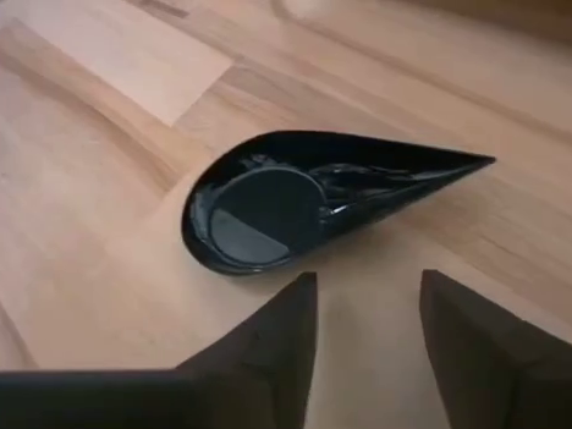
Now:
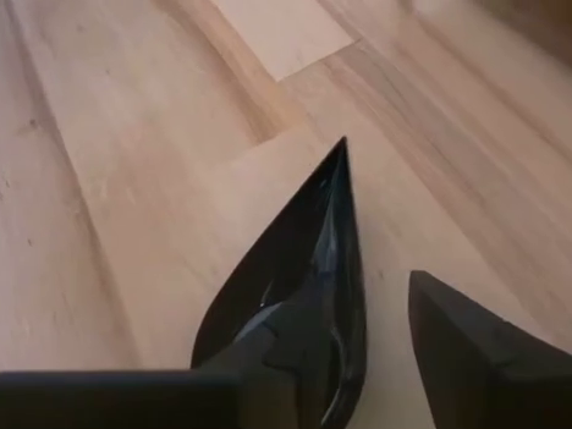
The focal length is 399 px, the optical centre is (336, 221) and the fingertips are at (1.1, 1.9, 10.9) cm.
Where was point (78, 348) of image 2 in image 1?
out of view
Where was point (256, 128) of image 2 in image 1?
[160, 180]
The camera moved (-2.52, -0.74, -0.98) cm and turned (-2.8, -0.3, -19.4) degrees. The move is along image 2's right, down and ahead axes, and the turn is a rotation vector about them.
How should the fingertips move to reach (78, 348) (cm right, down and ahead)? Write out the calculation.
Match in image 1: out of view, so can't triangulate
Estimated depth ≈ 13.2 cm
Right of the camera = (x − centre x) × depth ÷ focal length = (78 − 336) × 13.2 ÷ 399 = -8.5 cm
Down from the camera = (y − centre y) × depth ÷ focal length = (348 − 221) × 13.2 ÷ 399 = 4.2 cm
From the fingertips = (right, down, depth) − fingertips = (-8.5, 4.2, 13.2) − (1.1, 1.9, 10.9) = (-9.6, 2.3, 2.3) cm
Between the fingers? no
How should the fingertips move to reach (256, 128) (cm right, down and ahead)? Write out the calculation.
Match in image 1: (160, 180)
Lens distortion: small
Without the rotation = (160, 180) rotated by (2.8, 0.3, 19.4) degrees = (188, 104)
Disparity in x = 188 − 256 = -68 px
Pixels from centre = 188 − 336 = -148 px
Depth = (focal length × move right − pixels from centre × move ahead) ÷ disparity = (399 × (-2.52) − (-148) × (-0.98)) ÷ (-68) = (-1005.48 − 145.04) ÷ (-68) = -1150.52 ÷ (-68) = 16.9 cm
Right of the camera = (x − centre x) × depth ÷ focal length = (256 − 336) × 16.9 ÷ 399 = -3.4 cm
Down from the camera = (y − centre y) × depth ÷ focal length = (128 − 221) × 16.9 ÷ 399 = -3.9 cm
From the fingertips = (right, down, depth) − fingertips = (-3.4, -3.9, 16.9) − (1.1, 1.9, 10.9) = (-4.5, -5.8, 6.0) cm
Between the fingers? no
